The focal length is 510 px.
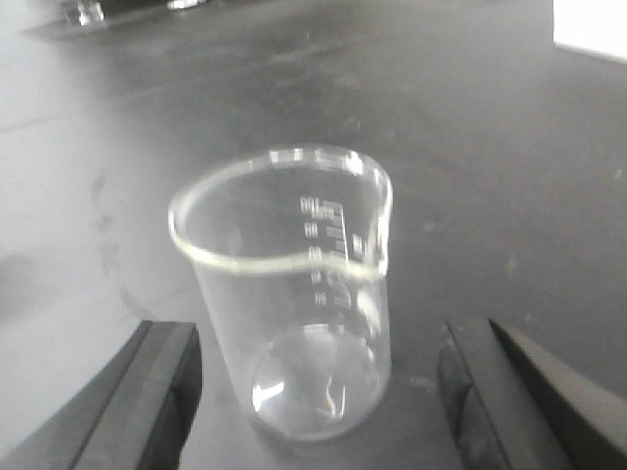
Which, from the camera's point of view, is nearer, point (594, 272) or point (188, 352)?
point (188, 352)

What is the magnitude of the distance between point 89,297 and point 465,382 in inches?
7.51

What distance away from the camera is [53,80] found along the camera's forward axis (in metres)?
0.523

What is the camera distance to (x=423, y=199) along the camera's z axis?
0.262 meters

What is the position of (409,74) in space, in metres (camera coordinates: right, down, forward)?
(0.078, -0.131, 0.412)

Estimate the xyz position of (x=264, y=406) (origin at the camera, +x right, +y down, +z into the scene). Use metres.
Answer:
(-0.016, 0.058, 0.175)

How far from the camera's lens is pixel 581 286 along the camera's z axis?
20.0 centimetres

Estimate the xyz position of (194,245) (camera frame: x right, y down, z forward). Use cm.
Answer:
(-3.6, 0.3, 15.5)

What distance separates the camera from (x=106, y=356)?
8.01 inches

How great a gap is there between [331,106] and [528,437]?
0.326m

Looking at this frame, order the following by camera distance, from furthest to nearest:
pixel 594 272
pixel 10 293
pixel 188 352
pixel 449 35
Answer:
pixel 449 35
pixel 10 293
pixel 594 272
pixel 188 352

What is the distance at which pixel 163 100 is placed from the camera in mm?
432

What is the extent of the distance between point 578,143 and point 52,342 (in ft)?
0.936

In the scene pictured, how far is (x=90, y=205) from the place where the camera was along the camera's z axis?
0.996 feet

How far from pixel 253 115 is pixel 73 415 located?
32.4 centimetres

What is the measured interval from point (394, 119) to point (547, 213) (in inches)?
5.38

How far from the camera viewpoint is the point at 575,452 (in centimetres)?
7.3

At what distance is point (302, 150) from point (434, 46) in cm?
22.0

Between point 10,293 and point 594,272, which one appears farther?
point 10,293

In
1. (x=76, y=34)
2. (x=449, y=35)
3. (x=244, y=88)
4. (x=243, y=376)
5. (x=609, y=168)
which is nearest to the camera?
(x=243, y=376)

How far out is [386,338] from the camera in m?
0.191

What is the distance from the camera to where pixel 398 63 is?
0.436 m

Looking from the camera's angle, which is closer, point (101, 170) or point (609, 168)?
point (609, 168)
